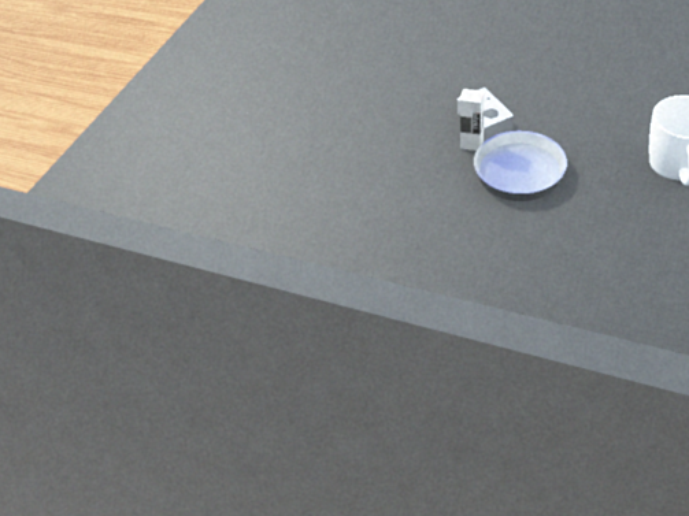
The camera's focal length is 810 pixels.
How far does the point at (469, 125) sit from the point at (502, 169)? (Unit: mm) Approx. 67 mm
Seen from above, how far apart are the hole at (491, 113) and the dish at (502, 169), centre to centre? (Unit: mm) Approx. 88 mm
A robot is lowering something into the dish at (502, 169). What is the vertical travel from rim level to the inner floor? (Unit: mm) Approx. 14 mm
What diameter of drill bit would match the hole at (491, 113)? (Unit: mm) Approx. 21 mm
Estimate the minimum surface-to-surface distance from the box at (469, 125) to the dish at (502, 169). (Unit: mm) Approx. 6 mm
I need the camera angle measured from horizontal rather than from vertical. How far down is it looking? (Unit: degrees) Approx. 49°
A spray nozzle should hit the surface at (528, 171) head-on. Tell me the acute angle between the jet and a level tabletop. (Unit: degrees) Approx. 90°
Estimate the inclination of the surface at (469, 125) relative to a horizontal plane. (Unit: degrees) Approx. 90°
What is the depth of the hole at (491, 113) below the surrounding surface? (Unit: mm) Approx. 14 mm
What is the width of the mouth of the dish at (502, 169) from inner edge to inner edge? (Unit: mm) Approx. 103 mm
